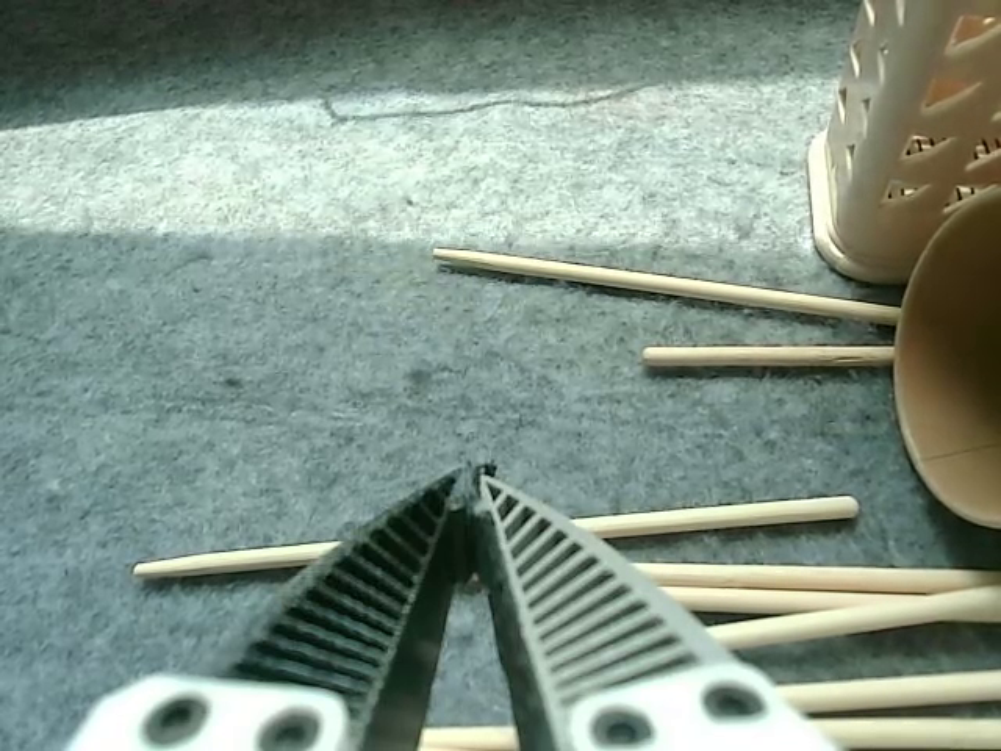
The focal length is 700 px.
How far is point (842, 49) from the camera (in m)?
0.28
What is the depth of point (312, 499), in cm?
20.4
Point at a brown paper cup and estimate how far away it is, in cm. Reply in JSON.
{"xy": [947, 355], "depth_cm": 18.9}
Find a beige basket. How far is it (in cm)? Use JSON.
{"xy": [909, 149], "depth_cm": 18.5}
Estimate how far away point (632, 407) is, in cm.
20.5
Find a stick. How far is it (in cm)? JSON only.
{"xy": [466, 258], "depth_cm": 24.2}
